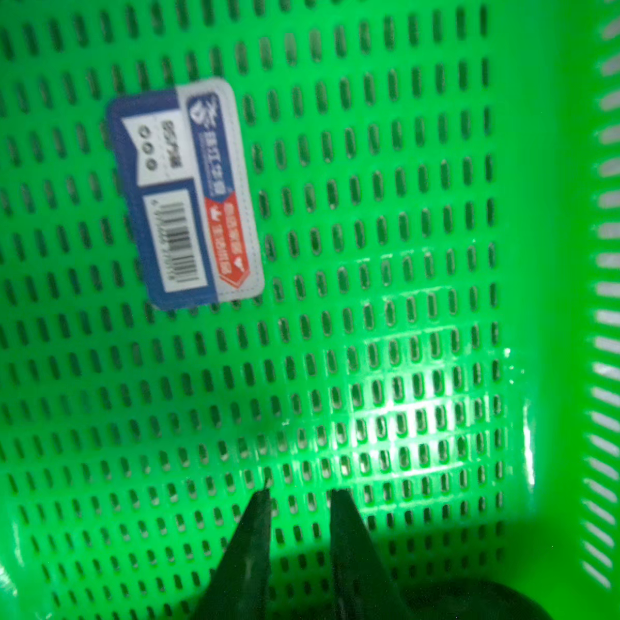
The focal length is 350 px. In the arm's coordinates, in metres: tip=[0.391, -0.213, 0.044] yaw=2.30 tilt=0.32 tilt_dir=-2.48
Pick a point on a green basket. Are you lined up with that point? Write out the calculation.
Green basket: at (521, 350)
Spot straight below the gripper: (304, 450)
Offset right in the picture ≈ 0.075 m
Offset up in the picture ≈ 0.034 m
Picture right, in the arm's axes = (cos(yaw), sin(yaw)) = (cos(2.30), sin(2.30)) = (-0.666, 0.746)
Picture up, in the arm's axes = (-sin(yaw), cos(yaw)) = (-0.746, -0.666)
Move = offset right × picture right + offset up × picture up = 0.075 × (-0.666, 0.746) + 0.034 × (-0.746, -0.666) = (-0.075, 0.033) m
New position = tip + move = (0.391, -0.213) + (-0.075, 0.033) = (0.316, -0.180) m
Distance to move = √((-0.075)² + 0.033²) = 0.082 m
Lined up (within 0.02 m)? 0.082 ≥ 0.02, so no
